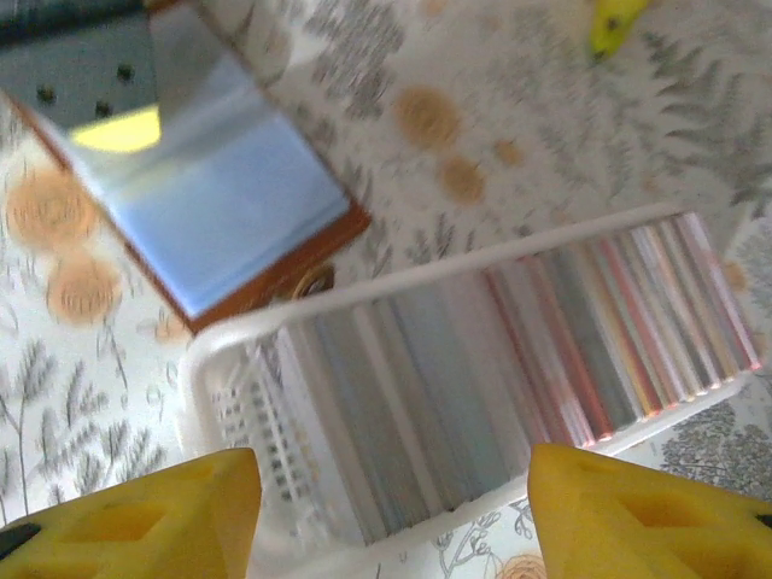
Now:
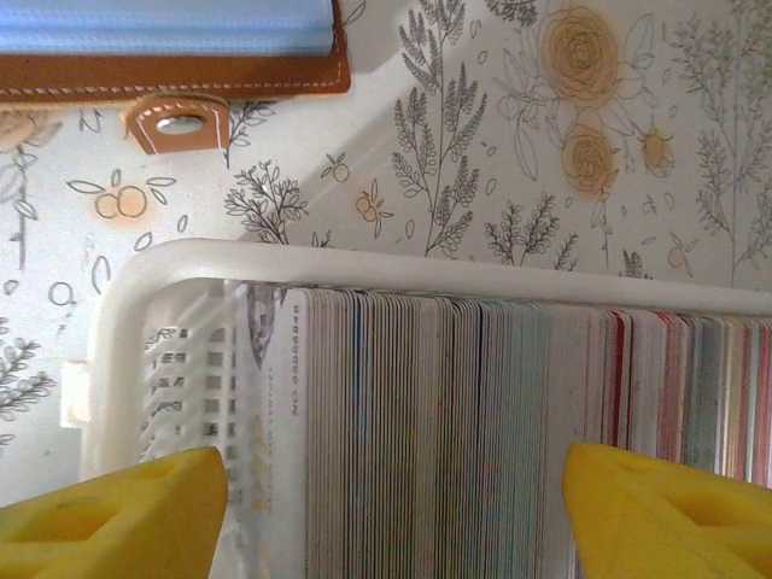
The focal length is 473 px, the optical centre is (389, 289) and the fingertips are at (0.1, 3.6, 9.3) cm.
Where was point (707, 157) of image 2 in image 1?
[549, 140]
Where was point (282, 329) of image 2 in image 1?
[283, 356]
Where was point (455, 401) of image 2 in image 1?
[399, 364]
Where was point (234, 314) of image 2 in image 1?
[260, 369]
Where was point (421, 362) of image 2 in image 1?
[368, 345]
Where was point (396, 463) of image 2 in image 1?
[378, 412]
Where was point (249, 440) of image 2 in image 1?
[298, 445]
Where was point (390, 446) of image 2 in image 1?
[370, 403]
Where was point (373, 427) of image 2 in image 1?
[354, 393]
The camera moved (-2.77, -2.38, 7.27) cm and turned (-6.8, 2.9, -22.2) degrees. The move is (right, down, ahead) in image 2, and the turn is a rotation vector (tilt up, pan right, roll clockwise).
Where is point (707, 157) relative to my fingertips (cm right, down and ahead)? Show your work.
Same point in image 1: (549, 140)
Lens distortion: small
With the camera's turn undone = (549, 140) rotated by (6.8, -2.9, 22.2) degrees = (584, 150)
Parallax in x = 584 - 707 = -123 px
Pixels from centre = 584 - 389 = 195 px
Depth = (focal length × move right - pixels from centre × move ahead) / parallax = (473 × (-2.77) - 195 × 7.27) / (-123) = (-1310.21 - 1417.65) / (-123) = -2727.86 / (-123) = 22.2 cm
Right of the camera ≈ 15.2 cm
Down from the camera ≈ -6.3 cm
Offset = (right, down, depth) - fingertips = (15.2, -6.3, 22.2) - (0.1, 3.6, 9.3) = (15.1, -9.9, 12.9) cm
Between the fingers? no
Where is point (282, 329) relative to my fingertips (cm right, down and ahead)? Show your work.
Same point in image 1: (283, 356)
Lens distortion: small
With the camera's turn undone = (283, 356) rotated by (6.8, -2.9, 22.2) degrees = (252, 251)
Parallax in y = 251 - 329 = -78 px
Pixels from centre = 251 - 289 = -38 px
Depth = (focal length × move down - pixels from centre × move ahead) / parallax = (473 × (-2.38) - (-38) × 7.27) / (-78) = (-1125.74 - (-276.26)) / (-78) = -849.48 / (-78) = 10.9 cm
Right of the camera = (x - centre x) × depth / focal length = (282 - 389) × 10.9 / 473 = -2.5 cm
Down from the camera = (y - centre y) × depth / focal length = (329 - 289) × 10.9 / 473 = 0.9 cm
Offset = (right, down, depth) - fingertips = (-2.5, 0.9, 10.9) - (0.1, 3.6, 9.3) = (-2.6, -2.7, 1.6) cm
Between the fingers? no
